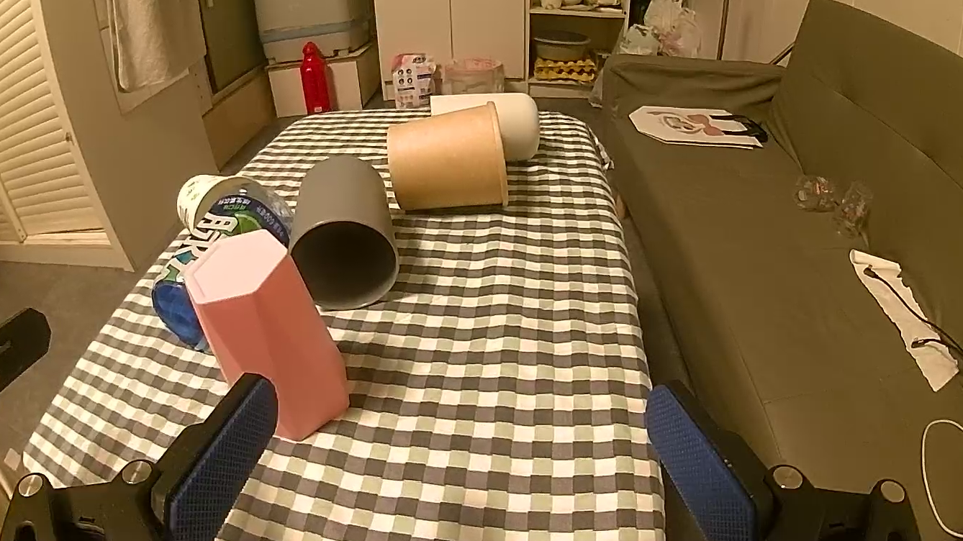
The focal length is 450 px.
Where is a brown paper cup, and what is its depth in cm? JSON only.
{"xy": [446, 162], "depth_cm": 32.7}
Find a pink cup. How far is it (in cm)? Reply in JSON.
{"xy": [258, 314], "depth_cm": 16.7}
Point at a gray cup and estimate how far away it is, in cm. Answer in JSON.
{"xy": [342, 246], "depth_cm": 32.2}
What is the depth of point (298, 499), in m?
0.178
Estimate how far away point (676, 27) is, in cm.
170.5
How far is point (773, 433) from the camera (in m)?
0.388
